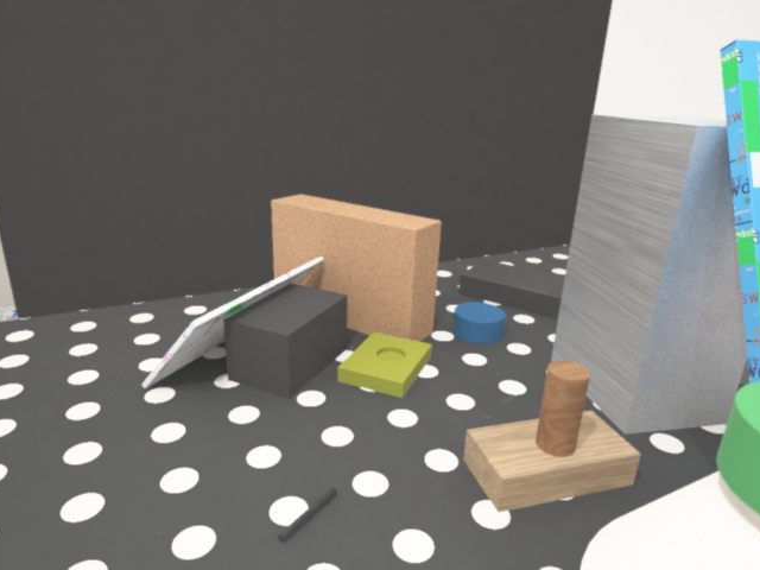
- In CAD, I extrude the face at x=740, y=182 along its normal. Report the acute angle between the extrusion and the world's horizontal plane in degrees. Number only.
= 0
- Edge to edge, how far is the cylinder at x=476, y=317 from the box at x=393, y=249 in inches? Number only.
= 0.7
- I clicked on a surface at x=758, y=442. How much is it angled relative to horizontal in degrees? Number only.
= 90
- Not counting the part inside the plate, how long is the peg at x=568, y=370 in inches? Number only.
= 1.9
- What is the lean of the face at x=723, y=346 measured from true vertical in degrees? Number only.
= 0
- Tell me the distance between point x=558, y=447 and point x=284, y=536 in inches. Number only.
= 5.9
